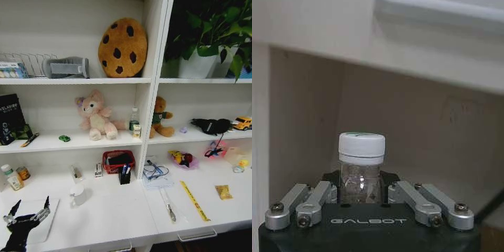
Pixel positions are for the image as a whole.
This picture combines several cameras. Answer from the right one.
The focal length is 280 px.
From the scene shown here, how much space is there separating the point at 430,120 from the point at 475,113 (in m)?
0.12

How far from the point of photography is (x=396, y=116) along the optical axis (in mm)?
770

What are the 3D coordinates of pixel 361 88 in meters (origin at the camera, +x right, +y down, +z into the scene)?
(-0.048, -0.103, 0.761)

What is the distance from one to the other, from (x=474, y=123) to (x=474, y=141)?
54mm

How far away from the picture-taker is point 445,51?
0.24 m

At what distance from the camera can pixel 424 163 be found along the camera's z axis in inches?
32.44

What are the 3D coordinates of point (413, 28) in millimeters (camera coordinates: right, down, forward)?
(30, -81, 231)

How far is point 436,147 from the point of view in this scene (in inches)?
31.60

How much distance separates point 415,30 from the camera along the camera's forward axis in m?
0.23

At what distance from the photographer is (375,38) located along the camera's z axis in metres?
0.24

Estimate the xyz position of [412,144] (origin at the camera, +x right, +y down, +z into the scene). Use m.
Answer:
(0.099, 0.052, 0.810)

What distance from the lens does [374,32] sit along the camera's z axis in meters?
0.24

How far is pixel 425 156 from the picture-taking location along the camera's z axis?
818 millimetres

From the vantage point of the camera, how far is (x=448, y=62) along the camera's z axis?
0.24 meters
